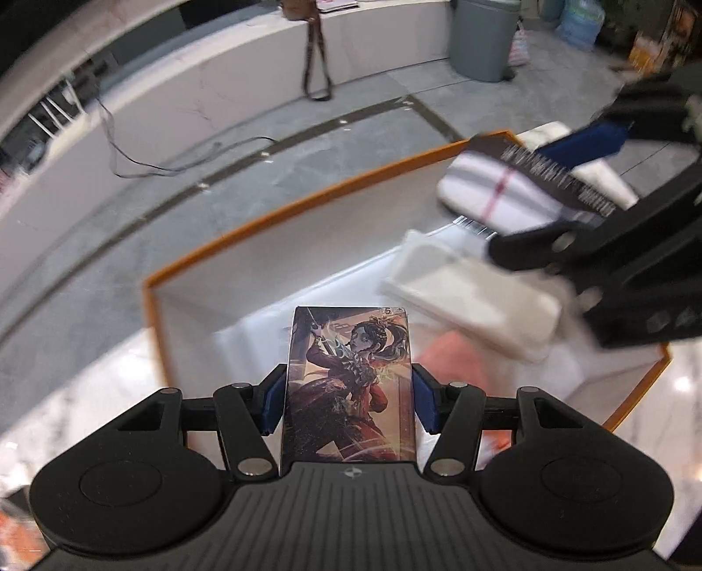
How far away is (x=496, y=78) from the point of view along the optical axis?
1013 mm

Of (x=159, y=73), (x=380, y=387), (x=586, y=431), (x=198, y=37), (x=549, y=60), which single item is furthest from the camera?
(x=549, y=60)

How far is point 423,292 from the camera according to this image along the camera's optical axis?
25.0cm

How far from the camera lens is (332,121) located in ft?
3.141

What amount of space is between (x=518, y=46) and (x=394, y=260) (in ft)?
4.793

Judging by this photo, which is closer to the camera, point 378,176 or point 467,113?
point 378,176

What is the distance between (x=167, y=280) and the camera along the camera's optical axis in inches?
7.29

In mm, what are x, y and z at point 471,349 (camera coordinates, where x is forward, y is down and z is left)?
(218, 40, -85)

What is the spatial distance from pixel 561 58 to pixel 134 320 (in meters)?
2.227

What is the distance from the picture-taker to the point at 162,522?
0.131ft

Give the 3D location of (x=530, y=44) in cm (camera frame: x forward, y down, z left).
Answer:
(119.7, -135.9, -98.0)

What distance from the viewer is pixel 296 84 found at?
38.07 inches

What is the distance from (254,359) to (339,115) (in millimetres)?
949

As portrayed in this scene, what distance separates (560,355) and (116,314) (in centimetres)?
98.7

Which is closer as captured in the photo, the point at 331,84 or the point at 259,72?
the point at 259,72

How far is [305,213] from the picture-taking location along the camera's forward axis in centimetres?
20.1

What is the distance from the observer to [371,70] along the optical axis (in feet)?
3.405

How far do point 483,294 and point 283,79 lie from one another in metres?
1.053

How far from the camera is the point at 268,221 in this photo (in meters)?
0.192

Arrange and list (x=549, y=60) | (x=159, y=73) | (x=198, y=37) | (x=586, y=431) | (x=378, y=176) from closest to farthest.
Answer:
1. (x=586, y=431)
2. (x=378, y=176)
3. (x=159, y=73)
4. (x=198, y=37)
5. (x=549, y=60)

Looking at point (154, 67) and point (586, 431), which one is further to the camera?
point (154, 67)

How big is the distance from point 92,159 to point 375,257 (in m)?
1.076

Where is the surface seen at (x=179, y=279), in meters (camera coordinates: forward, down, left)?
(0.191, -0.009, 0.112)
